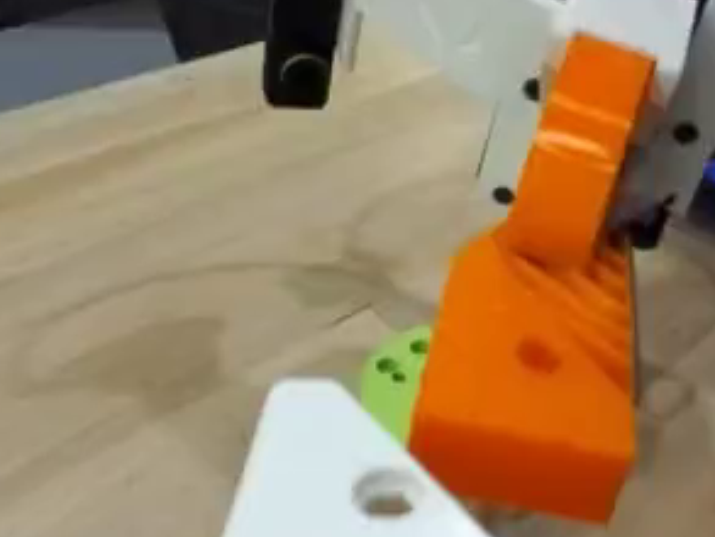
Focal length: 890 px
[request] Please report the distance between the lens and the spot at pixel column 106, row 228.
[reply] roughly 50.6cm
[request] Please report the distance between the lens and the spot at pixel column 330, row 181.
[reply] roughly 54.3cm
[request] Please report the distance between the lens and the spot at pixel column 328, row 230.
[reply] roughly 49.8cm
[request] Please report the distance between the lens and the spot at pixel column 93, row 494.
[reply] roughly 36.1cm
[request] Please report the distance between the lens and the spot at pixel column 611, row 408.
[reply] roughly 12.2cm
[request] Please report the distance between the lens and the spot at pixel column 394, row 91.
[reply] roughly 64.9cm
